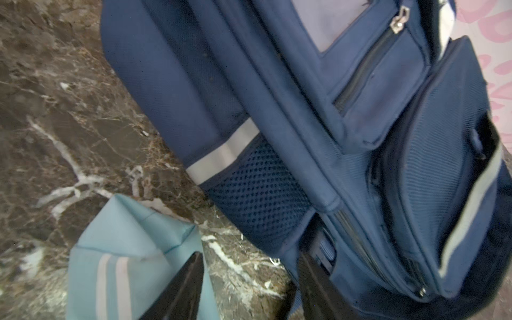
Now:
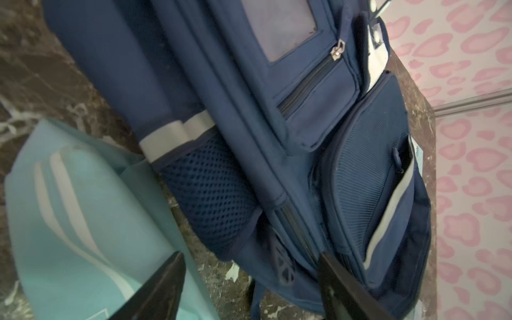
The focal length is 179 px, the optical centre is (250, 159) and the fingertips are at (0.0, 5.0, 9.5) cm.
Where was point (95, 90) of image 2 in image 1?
[152, 150]
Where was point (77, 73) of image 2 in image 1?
[139, 136]
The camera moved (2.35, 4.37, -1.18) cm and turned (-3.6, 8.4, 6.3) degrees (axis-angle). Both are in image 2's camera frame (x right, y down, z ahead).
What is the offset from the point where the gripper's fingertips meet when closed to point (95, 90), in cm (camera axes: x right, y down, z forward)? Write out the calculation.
In image 1: (152, 150)
Lens distortion: small
With the camera's turn undone = (152, 150) rotated by (3.6, -8.4, -6.3) degrees = (113, 151)
Disparity in y = 151 − 90 = 61 px
Pixels from centre = 151 − 159 = -8 px
Depth = (focal length × move down − pixels from centre × move ahead) / disparity = (179 × 4.37 − (-8) × (-1.18)) / 61 = (782.23 − 9.44) / 61 = 772.79 / 61 = 12.7 cm
Right of the camera ≈ -11.0 cm
Down from the camera ≈ -4.6 cm
From the fingertips = (right, down, depth) − fingertips = (-11.0, -4.6, 12.7) − (0.0, 5.0, 9.5) = (-11.0, -9.6, 3.2) cm
Between the fingers? no
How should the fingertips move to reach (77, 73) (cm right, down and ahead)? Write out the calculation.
In image 1: (139, 136)
Lens distortion: small
With the camera's turn undone = (139, 136) rotated by (3.6, -8.4, -6.3) degrees = (95, 137)
Disparity in y = 137 − 73 = 64 px
Pixels from centre = 137 − 159 = -22 px
Depth = (focal length × move down − pixels from centre × move ahead) / disparity = (179 × 4.37 − (-22) × (-1.18)) / 64 = (782.23 − 25.96) / 64 = 756.27 / 64 = 11.8 cm
Right of the camera ≈ -11.4 cm
Down from the camera ≈ -5.3 cm
From the fingertips = (right, down, depth) − fingertips = (-11.4, -5.3, 11.8) − (0.0, 5.0, 9.5) = (-11.4, -10.3, 2.3) cm
Between the fingers? no
